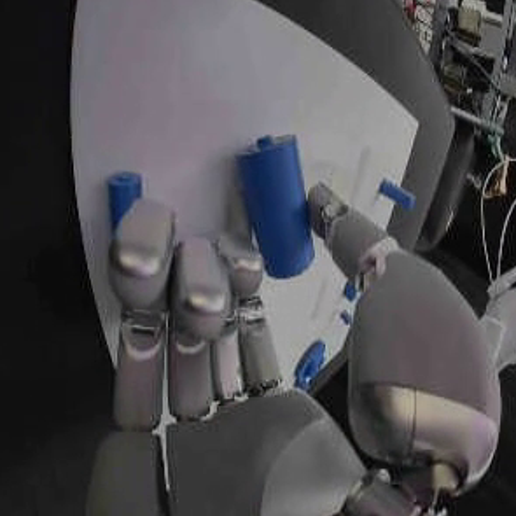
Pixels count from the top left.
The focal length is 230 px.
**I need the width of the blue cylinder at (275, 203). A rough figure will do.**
3 cm

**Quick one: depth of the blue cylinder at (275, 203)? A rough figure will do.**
12 cm

